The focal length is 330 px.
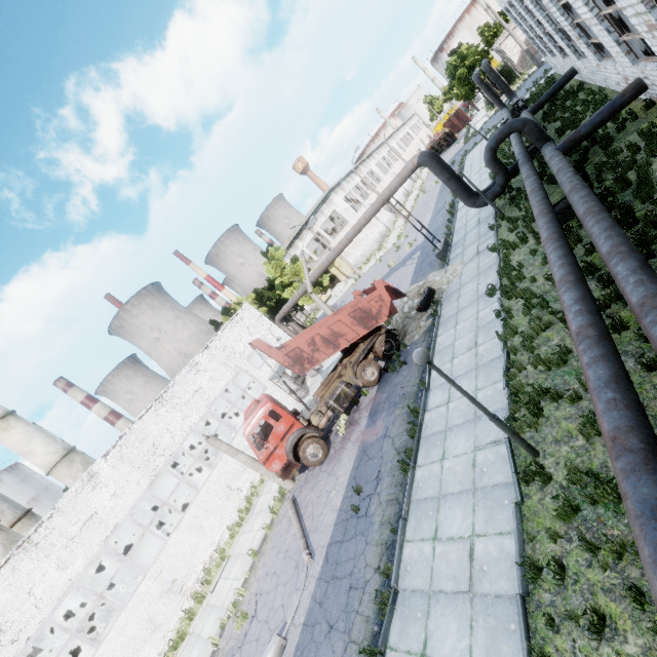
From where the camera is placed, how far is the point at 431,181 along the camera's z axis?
155 ft

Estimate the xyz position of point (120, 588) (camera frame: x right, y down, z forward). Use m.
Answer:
(-12.26, 15.35, 19.38)

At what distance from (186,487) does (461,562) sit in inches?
891

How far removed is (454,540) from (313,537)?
6.08 meters

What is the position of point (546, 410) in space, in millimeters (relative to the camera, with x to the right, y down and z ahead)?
(4846, 1813, 7297)

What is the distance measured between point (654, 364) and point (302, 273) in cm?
2594

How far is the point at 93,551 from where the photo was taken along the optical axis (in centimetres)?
1484

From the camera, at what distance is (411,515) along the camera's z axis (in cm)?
845

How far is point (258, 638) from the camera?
1017 centimetres

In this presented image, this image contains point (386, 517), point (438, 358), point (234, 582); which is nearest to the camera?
point (386, 517)

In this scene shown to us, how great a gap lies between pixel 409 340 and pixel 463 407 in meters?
6.49

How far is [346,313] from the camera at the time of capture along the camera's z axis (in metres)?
15.0

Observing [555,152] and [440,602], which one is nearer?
[440,602]

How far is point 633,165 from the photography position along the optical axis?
10625 millimetres

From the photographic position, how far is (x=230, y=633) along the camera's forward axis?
38.0ft

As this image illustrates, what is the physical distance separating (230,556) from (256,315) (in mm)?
16297

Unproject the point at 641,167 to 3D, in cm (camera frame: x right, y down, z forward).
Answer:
(914, -470, 961)

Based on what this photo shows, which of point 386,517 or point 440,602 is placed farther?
point 386,517

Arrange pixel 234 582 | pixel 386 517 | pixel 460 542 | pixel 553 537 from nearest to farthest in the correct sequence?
pixel 553 537
pixel 460 542
pixel 386 517
pixel 234 582

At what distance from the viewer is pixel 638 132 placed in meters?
11.4

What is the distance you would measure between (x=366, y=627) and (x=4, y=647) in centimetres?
1483

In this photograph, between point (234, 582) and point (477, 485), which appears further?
point (234, 582)

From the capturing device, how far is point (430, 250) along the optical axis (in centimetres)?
2342
